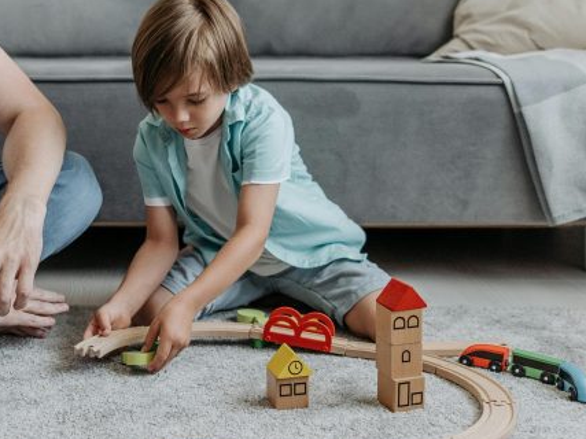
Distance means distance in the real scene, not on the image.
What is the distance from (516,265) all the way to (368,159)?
0.44 metres

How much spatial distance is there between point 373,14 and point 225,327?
1.25 meters

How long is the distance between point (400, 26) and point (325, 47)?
181 millimetres

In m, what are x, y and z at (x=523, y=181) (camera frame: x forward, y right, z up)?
(1.99, 0.41, 0.07)

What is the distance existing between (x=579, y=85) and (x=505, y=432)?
0.93m

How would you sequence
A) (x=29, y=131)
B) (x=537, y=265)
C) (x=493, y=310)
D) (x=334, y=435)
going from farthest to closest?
(x=537, y=265) > (x=493, y=310) > (x=29, y=131) > (x=334, y=435)

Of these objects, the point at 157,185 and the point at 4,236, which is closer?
the point at 4,236

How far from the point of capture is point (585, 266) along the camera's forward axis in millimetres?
2182

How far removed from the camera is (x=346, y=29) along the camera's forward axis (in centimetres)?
257

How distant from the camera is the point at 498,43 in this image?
2.41m

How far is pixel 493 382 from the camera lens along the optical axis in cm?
135

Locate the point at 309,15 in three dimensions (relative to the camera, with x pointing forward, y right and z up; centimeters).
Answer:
(256, 4, 49)

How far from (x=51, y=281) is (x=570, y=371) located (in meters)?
0.99

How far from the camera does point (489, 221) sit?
201 cm

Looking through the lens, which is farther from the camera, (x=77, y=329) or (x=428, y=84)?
(x=428, y=84)

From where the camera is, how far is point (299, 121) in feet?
6.40

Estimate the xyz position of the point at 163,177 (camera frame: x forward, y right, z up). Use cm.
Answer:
(164, -20, 6)

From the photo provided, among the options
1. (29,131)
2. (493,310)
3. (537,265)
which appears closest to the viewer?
(29,131)

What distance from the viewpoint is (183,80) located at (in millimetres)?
1445

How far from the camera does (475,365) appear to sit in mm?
1465

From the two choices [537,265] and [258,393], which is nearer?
[258,393]

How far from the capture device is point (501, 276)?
2107 millimetres

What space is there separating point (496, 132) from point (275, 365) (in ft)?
2.82
